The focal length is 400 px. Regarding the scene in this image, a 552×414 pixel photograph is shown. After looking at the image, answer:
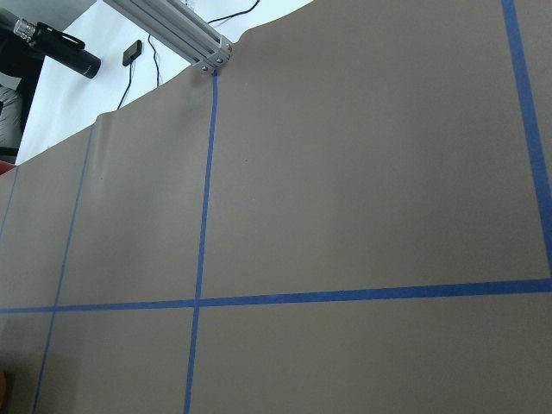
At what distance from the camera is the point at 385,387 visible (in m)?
0.35

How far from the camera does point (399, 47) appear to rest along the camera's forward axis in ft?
1.44

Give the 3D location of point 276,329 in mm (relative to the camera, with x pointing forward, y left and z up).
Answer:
(434, 0, -136)

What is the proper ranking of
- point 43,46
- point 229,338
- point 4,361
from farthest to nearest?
point 43,46 > point 4,361 > point 229,338

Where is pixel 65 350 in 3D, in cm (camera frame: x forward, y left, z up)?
(68.9, 36.5, -25.2)

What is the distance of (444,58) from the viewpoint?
0.40 meters

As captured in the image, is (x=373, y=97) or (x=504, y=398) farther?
(x=373, y=97)

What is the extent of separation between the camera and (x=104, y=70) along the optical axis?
3.928 ft

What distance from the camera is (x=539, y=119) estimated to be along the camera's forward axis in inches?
13.07

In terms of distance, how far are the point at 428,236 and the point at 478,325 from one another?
84mm

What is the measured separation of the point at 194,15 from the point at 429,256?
46.7 centimetres

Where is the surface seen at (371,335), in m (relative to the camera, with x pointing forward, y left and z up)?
(0.368, -0.088, -0.121)

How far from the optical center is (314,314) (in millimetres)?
411

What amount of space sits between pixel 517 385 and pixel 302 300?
7.98 inches

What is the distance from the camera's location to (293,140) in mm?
498

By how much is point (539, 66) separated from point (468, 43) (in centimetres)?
7.2

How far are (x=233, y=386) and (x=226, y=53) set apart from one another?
0.47m

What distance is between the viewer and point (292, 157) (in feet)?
1.61

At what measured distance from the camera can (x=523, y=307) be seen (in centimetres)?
30.3

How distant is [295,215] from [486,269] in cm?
20.8

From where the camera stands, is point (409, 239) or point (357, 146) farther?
point (357, 146)

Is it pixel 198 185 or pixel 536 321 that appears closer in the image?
pixel 536 321

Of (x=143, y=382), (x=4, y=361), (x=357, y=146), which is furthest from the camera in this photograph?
(x=4, y=361)
